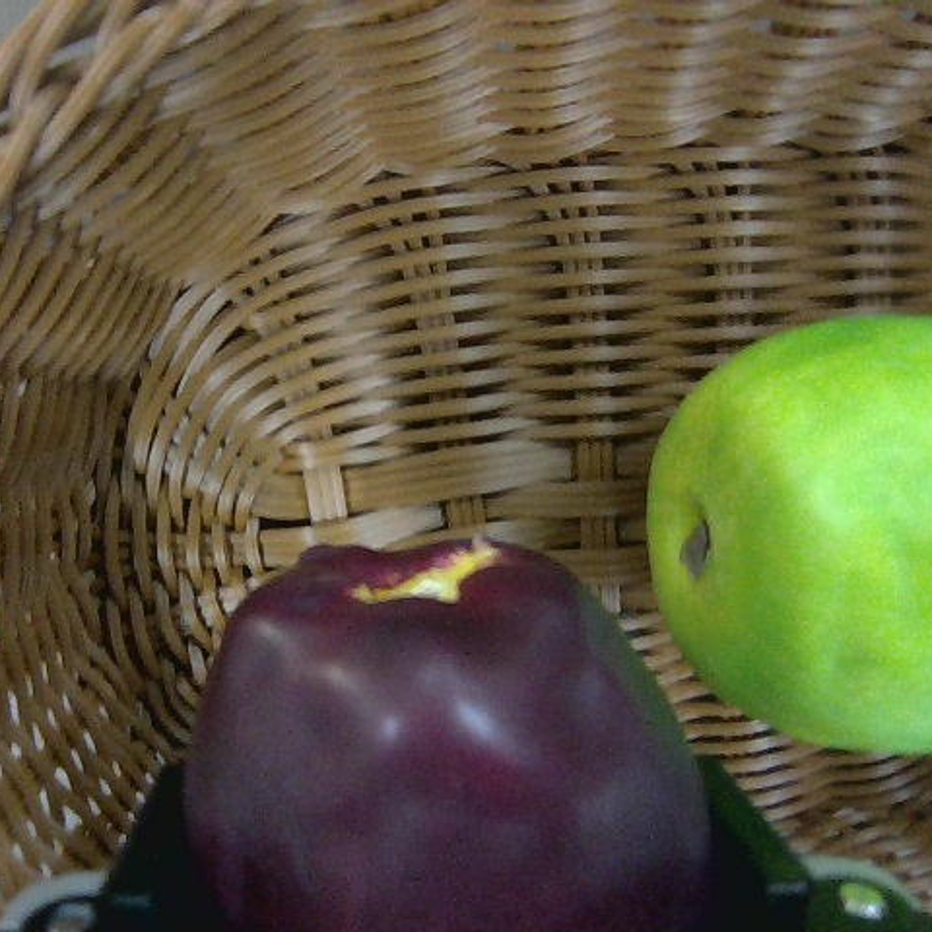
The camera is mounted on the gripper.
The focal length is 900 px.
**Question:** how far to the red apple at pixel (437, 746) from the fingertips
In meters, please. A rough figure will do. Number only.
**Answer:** 0.05

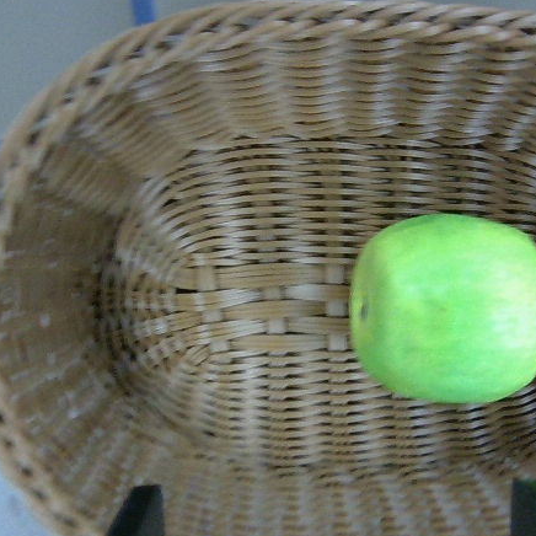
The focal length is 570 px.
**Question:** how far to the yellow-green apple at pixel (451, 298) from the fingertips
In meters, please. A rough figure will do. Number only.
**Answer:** 0.09

